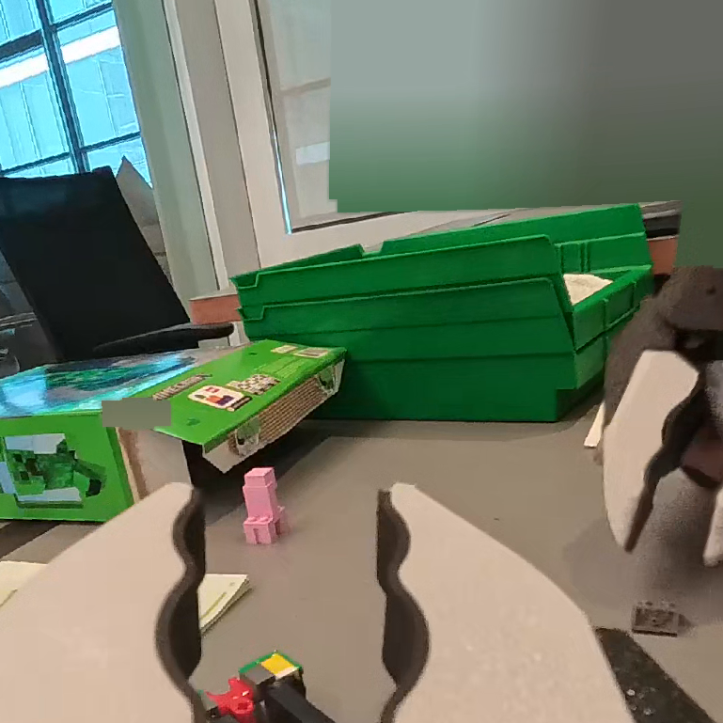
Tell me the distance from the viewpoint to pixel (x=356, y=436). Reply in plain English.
Roughly 60.4 centimeters from the viewpoint.
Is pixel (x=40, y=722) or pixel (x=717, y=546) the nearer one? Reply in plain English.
Closer: pixel (x=40, y=722)
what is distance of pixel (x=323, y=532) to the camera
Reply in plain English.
Approximately 41.9 centimeters.
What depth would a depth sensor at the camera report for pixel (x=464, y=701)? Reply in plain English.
The depth is 7.8 centimeters.
